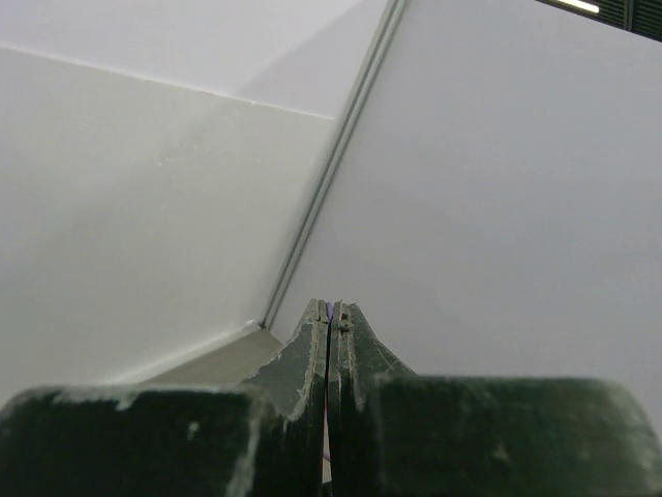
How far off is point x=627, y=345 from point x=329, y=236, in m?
Around 0.660 m.
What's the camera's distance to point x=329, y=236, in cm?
The depth is 110.6 cm.
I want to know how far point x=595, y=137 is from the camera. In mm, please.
772 mm, roughly.
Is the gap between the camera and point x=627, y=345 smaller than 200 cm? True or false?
True.
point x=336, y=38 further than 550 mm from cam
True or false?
True.
